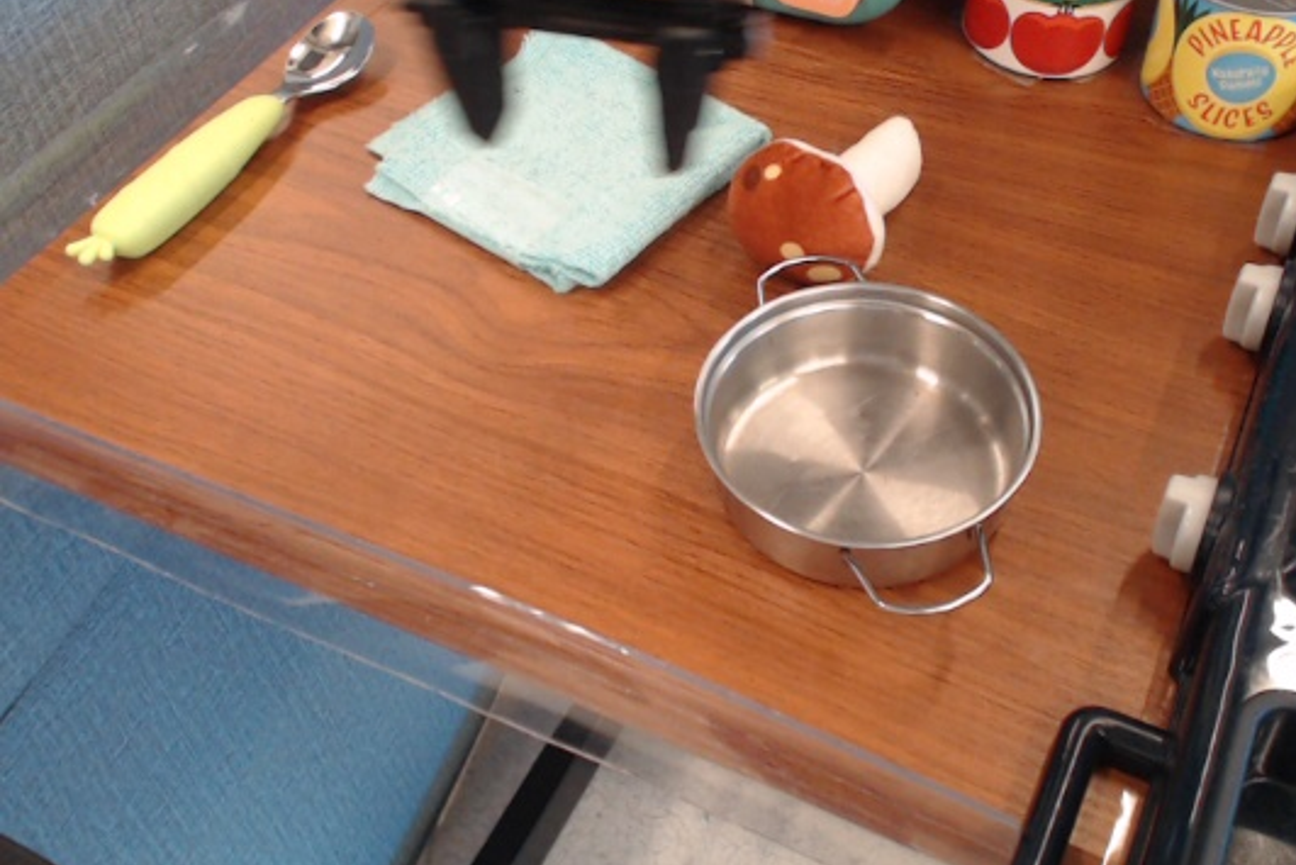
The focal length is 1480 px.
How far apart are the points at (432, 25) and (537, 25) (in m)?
0.028
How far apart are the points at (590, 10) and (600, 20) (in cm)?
0.4
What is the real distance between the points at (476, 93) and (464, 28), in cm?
2.2
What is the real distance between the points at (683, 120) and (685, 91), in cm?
1.0
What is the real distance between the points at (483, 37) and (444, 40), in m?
0.013
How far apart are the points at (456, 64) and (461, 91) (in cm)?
0.9
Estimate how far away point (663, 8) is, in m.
0.398
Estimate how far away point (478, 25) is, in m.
0.409
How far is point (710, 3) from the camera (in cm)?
38.9
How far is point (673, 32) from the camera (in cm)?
38.8
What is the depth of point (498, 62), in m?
0.429
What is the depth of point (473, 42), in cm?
40.8
